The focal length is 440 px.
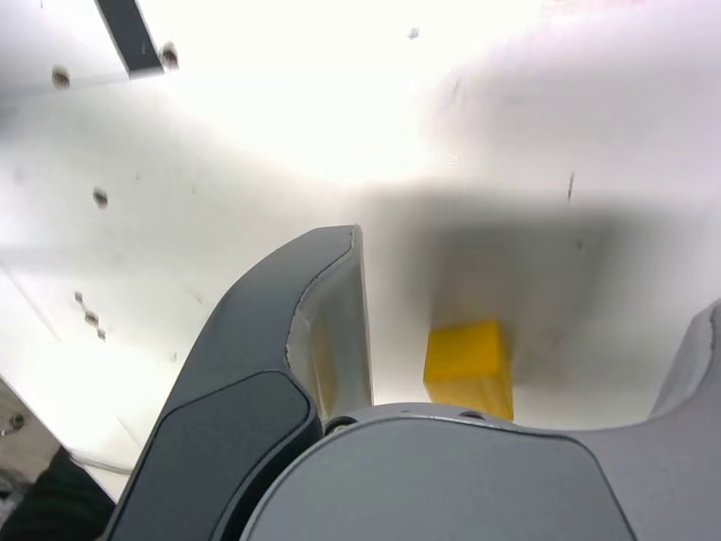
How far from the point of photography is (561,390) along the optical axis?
0.888ft

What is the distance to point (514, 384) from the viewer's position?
0.908 ft

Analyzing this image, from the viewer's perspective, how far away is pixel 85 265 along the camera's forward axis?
0.970 ft

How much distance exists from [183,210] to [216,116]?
0.064 metres

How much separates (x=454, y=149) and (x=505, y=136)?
0.022m

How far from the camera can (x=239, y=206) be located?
0.790 feet

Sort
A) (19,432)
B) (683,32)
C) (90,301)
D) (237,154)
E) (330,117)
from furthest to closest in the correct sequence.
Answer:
1. (19,432)
2. (90,301)
3. (237,154)
4. (330,117)
5. (683,32)

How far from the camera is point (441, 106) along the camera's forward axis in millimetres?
188

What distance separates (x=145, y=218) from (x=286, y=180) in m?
0.097

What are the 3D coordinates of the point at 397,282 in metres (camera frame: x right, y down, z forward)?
(0.023, 0.006, 0.248)

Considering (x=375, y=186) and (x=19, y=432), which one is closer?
(x=375, y=186)

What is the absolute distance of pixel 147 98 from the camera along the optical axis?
214 mm

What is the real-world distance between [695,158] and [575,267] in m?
0.067

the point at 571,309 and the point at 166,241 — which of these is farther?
the point at 166,241

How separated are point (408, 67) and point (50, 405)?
0.460 meters

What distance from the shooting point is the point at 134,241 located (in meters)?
0.273

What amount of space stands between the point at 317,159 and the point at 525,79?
98 millimetres

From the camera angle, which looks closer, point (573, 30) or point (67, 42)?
point (573, 30)

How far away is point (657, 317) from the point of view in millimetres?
226

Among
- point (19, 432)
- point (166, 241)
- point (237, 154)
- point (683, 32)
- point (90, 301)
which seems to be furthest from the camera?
point (19, 432)

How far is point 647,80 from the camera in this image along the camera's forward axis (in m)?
0.167

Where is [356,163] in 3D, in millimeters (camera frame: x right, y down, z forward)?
(0, -52, 212)

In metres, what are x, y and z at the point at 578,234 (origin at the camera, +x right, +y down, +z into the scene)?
(0.106, -0.017, 0.209)
